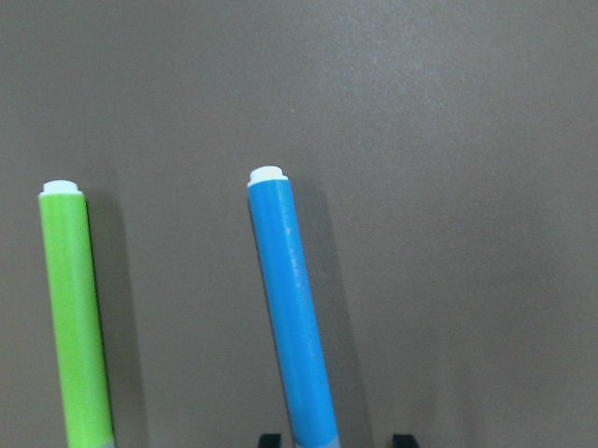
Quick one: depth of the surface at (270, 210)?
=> I'd say 15.2 centimeters.
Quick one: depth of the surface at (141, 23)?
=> I'd say 17.8 centimeters.
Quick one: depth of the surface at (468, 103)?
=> I'd say 16.3 centimeters.
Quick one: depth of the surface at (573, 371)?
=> I'd say 15.3 centimeters.
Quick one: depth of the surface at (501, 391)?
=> I'd say 15.4 centimeters.
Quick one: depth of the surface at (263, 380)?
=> I'd say 16.2 centimeters.
